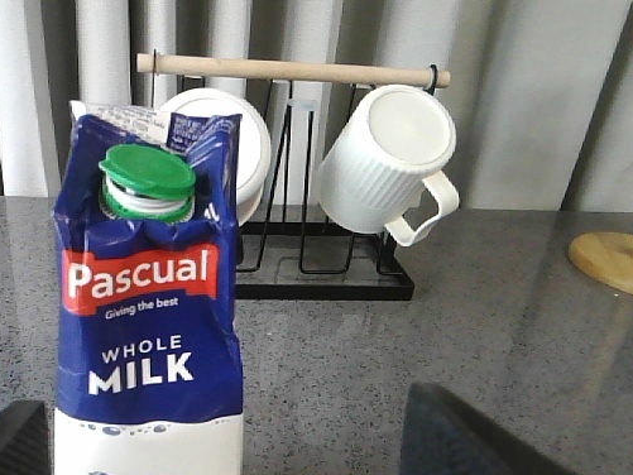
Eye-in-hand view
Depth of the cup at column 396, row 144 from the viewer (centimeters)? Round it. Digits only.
43
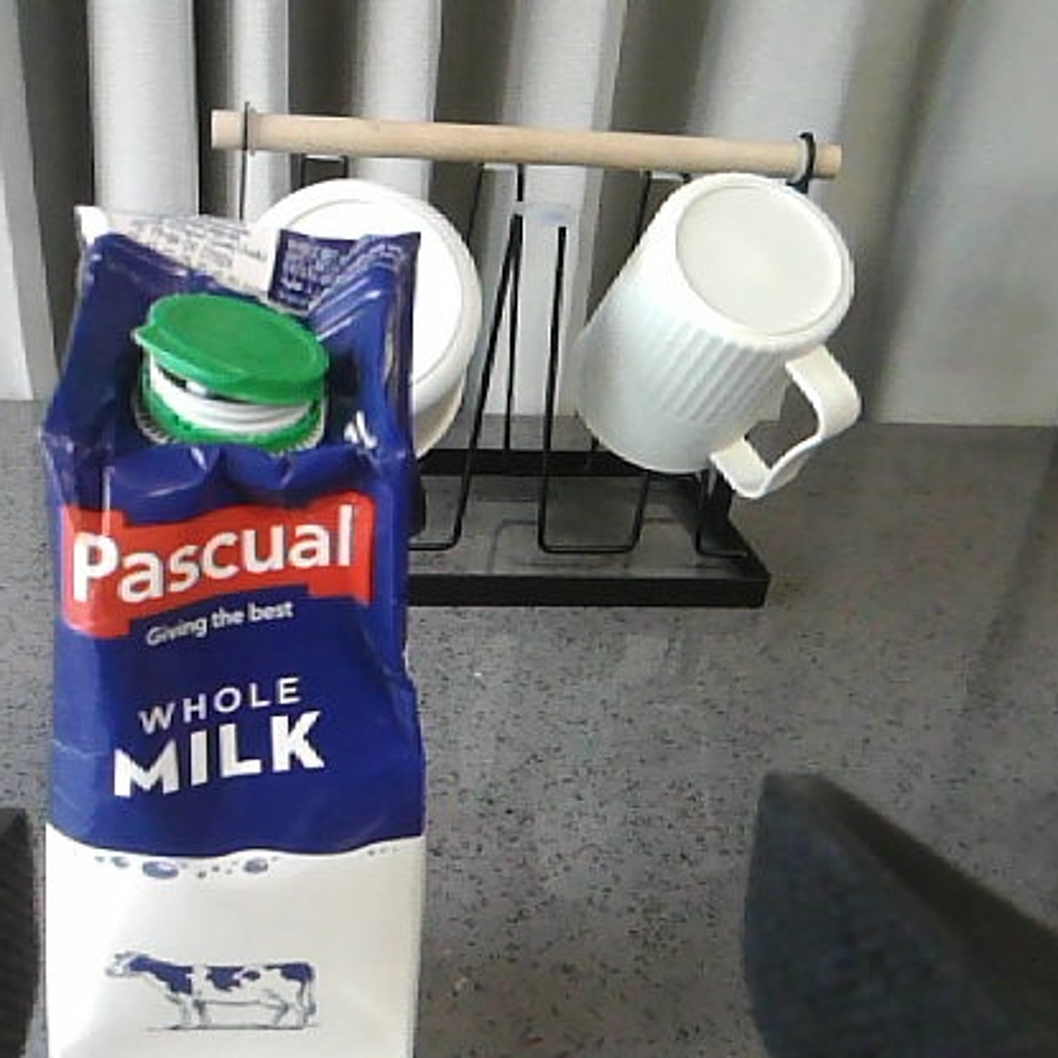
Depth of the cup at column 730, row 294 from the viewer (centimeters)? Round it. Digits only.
43
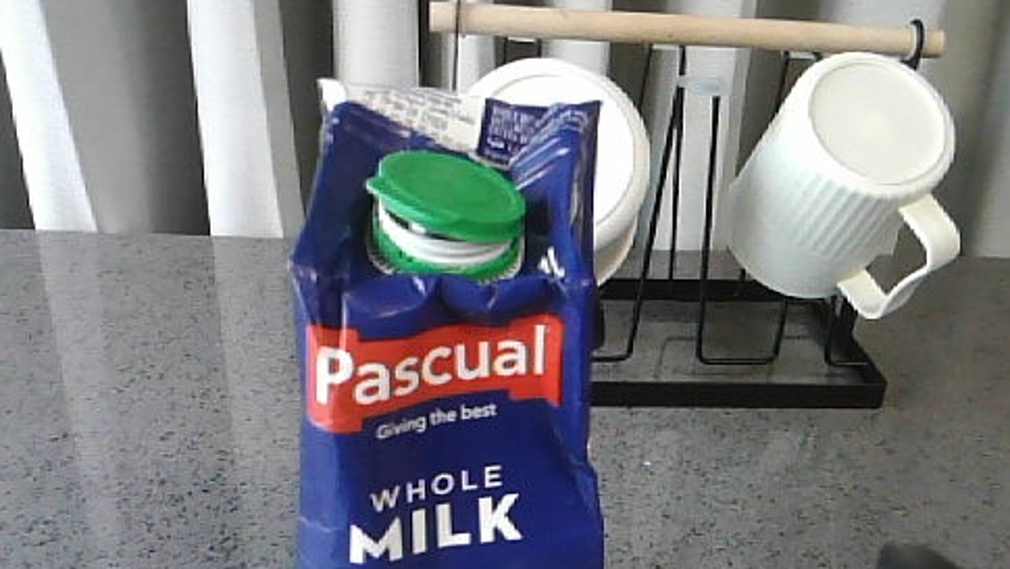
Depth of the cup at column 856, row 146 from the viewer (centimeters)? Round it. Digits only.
43
